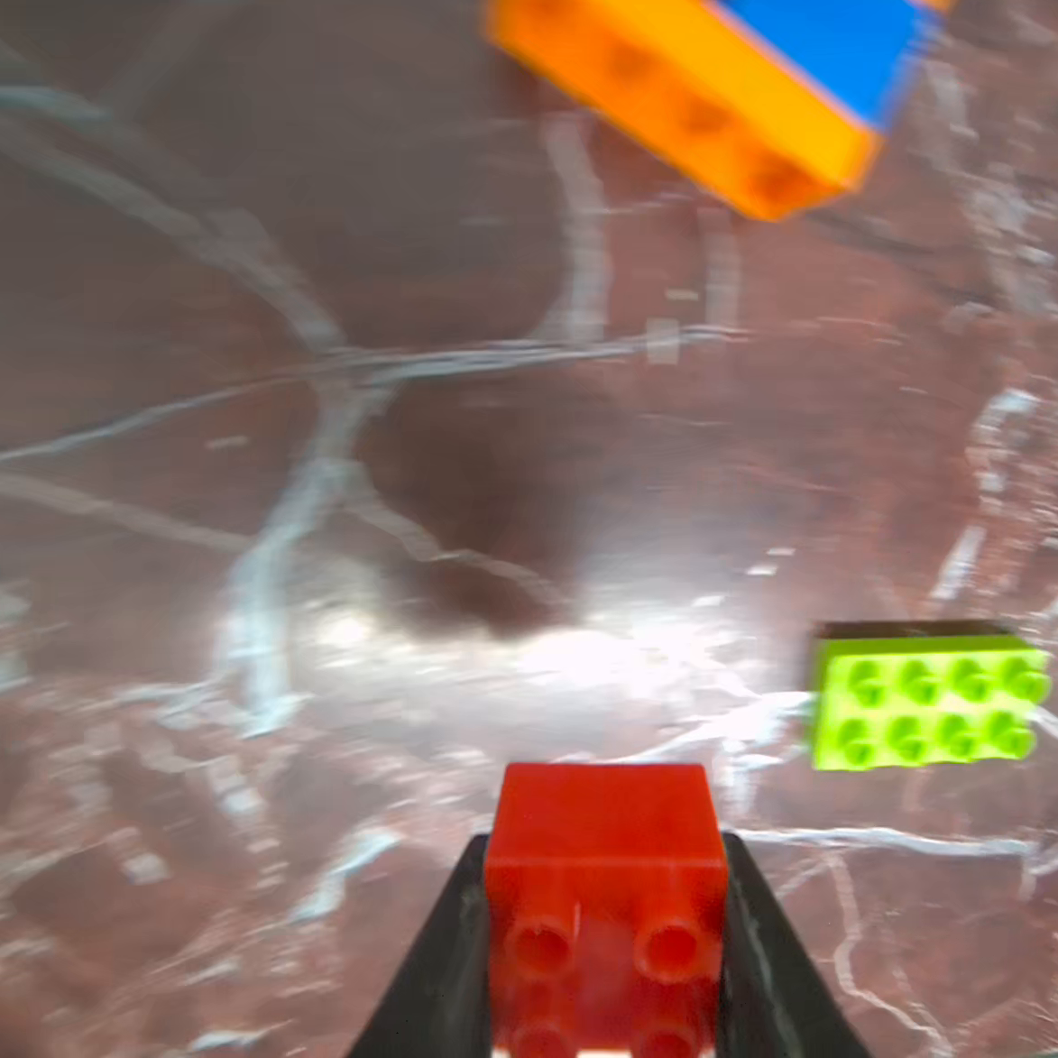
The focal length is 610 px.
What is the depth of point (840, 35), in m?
0.10
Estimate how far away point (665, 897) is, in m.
0.08
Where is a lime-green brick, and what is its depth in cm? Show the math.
Position in the image: (919, 699)
Edge pixels: (929, 638), (932, 763)
Apparent size = √((932 - 929)² + (763 - 638)²) = 125 px
Real size ≈ 3.4 cm
Depth = focal length · real size / apparent size = 610 · 3.4 / 125 = 16.6 cm
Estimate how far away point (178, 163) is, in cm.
11.0
